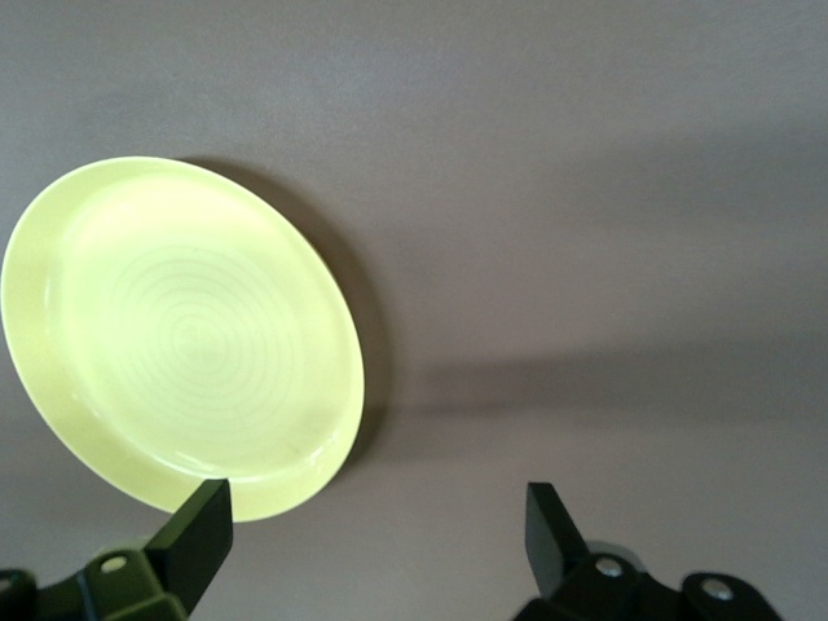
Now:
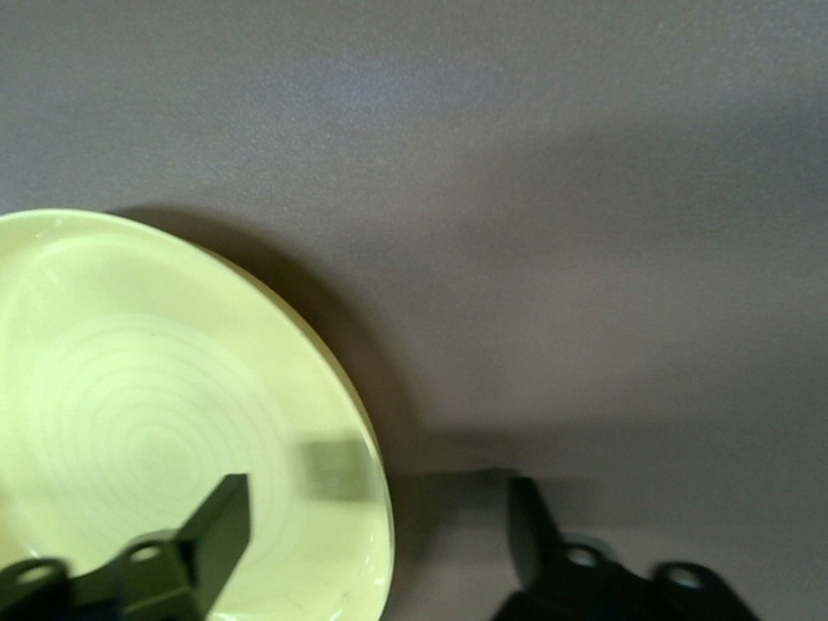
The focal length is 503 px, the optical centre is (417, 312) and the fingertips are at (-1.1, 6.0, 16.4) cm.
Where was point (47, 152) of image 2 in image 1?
[120, 118]
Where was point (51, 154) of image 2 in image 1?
[124, 119]
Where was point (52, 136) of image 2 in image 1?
[125, 107]
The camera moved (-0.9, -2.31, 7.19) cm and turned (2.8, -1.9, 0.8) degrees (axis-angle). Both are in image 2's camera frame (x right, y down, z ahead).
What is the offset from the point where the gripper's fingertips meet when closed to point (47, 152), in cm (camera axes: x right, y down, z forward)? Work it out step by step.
Same point in image 1: (120, 118)
Lens distortion: small
Corrected for the turn = (120, 118) rotated by (-2.8, 1.9, -0.8) degrees = (144, 153)
Shift in x = 144 - 47 = 97 px
Pixels from centre = 144 - 417 = -273 px
Depth = (focal length * move right - pixels from centre * move ahead) / shift = (503 * (-0.9) - (-273) * 7.19) / 97 = (-452.7 - (-1962.87)) / 97 = 1510.17 / 97 = 15.6 cm
Right of the camera: about -11.6 cm
Down from the camera: about -5.1 cm
From the fingertips = (right, down, depth) - fingertips = (-11.6, -5.1, 15.6) - (-1.1, 6.0, 16.4) = (-10.5, -11.1, -0.8) cm
Between the fingers? no
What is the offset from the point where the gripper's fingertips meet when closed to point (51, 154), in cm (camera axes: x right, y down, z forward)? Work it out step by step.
Same point in image 1: (124, 119)
Lens distortion: small
Corrected for the turn = (124, 119) rotated by (-2.8, 1.9, -0.8) degrees = (148, 154)
Shift in x = 148 - 51 = 97 px
Pixels from centre = 148 - 417 = -269 px
Depth = (focal length * move right - pixels from centre * move ahead) / shift = (503 * (-0.9) - (-269) * 7.19) / 97 = (-452.7 - (-1934.11)) / 97 = 1481.41 / 97 = 15.3 cm
Right of the camera: about -11.3 cm
Down from the camera: about -4.9 cm
From the fingertips = (right, down, depth) - fingertips = (-11.3, -4.9, 15.3) - (-1.1, 6.0, 16.4) = (-10.2, -10.9, -1.1) cm
Between the fingers? no
